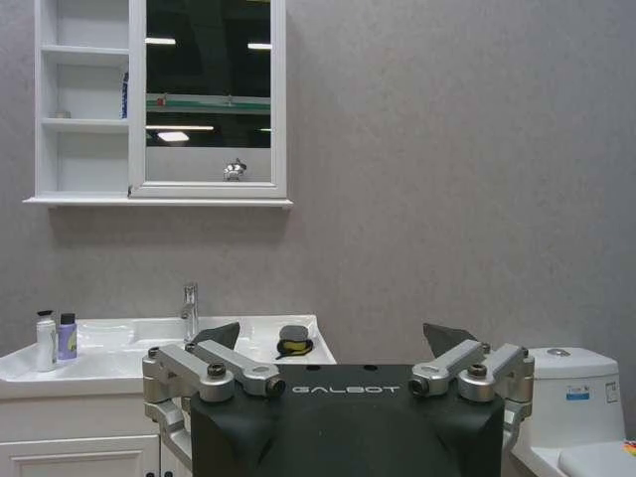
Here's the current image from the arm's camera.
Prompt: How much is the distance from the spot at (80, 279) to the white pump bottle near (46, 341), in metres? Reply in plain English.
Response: Best guess: 0.35 m.

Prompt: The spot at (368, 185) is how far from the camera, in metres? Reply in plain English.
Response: The depth is 1.34 m.

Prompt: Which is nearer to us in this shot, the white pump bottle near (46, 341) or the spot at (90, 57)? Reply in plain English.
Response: the white pump bottle near (46, 341)

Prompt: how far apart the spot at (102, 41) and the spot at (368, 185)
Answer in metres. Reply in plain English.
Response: I'd say 0.98 m.

